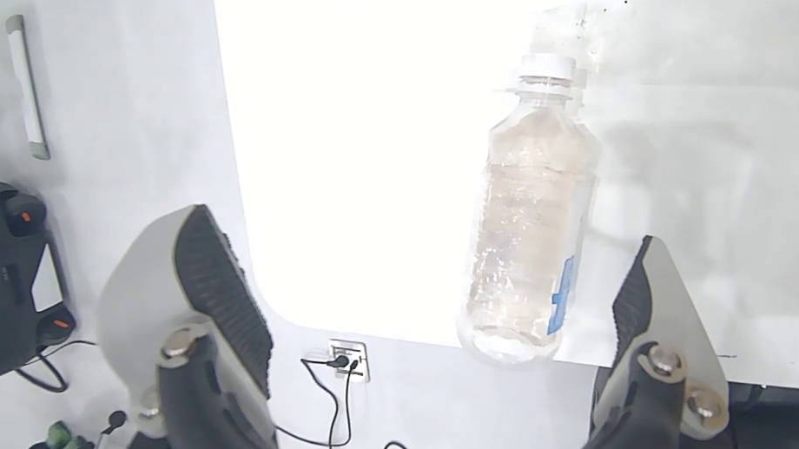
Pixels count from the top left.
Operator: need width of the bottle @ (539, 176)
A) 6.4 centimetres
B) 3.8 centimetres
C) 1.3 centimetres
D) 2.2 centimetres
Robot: A
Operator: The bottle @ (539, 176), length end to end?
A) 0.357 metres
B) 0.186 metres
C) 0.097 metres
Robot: B
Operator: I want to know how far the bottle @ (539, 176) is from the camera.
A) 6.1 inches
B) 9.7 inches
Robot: B
